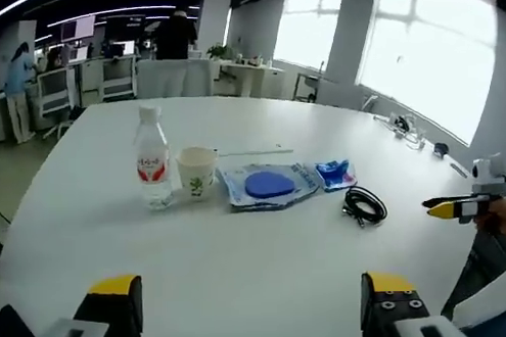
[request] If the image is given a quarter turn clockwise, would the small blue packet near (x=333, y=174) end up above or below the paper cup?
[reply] Below
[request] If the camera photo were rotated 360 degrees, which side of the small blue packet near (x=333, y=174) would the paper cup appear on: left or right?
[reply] Left
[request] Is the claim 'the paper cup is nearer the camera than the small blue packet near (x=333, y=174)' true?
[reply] Yes
